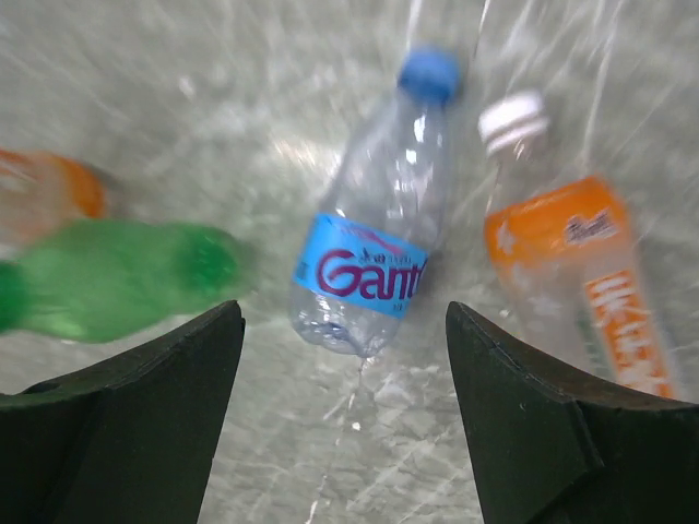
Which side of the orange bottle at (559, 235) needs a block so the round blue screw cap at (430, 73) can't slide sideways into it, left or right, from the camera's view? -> Left.
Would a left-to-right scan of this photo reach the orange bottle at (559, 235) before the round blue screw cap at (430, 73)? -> No.
